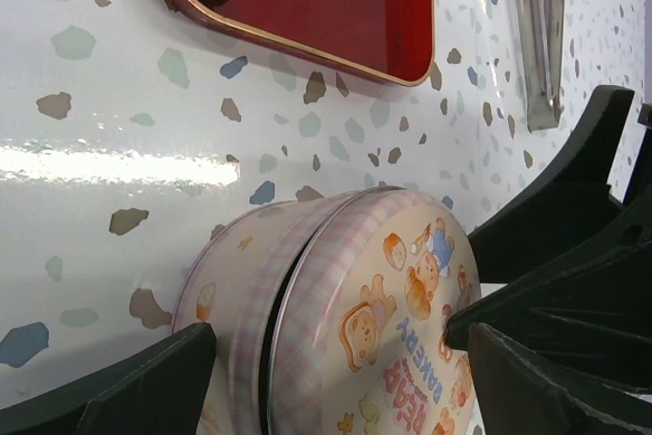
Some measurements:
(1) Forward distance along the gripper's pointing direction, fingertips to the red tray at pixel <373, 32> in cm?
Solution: 18.8 cm
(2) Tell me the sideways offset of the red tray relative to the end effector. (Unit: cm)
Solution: right by 1.5 cm
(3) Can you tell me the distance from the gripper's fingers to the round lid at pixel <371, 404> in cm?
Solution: 2.7 cm
